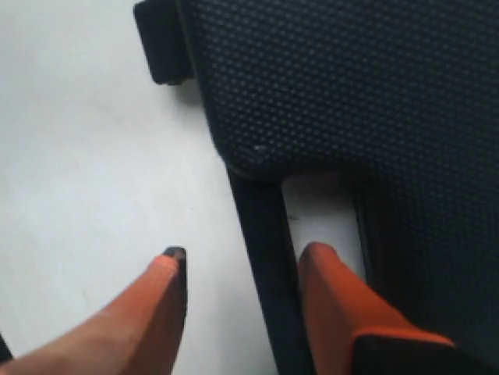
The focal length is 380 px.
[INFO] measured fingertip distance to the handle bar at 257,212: 20 mm
